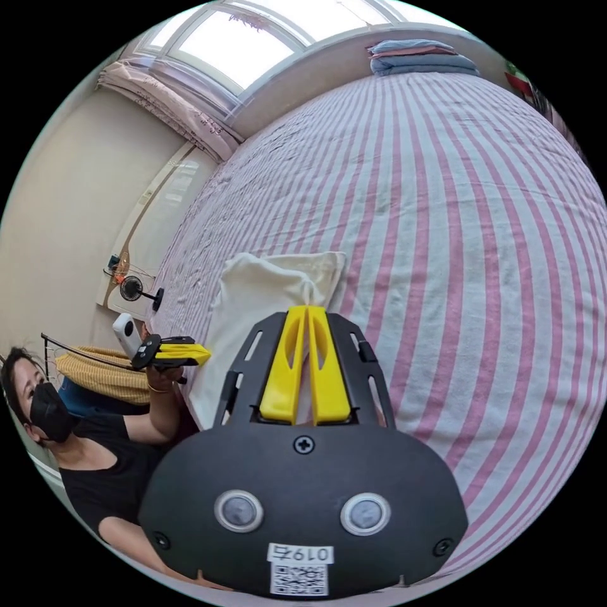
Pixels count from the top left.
Give the 3D distance separating pixel [447, 327] and pixel [240, 189]. Tell me briefly. Answer: About 955 millimeters.
Give the 3D distance separating pixel [161, 256] and pixel [195, 384]. Tell me briefly. Answer: About 1835 millimeters.
Give the 3D distance separating pixel [381, 231] and pixel [375, 259]. Tell me briefly. Answer: About 44 millimeters.
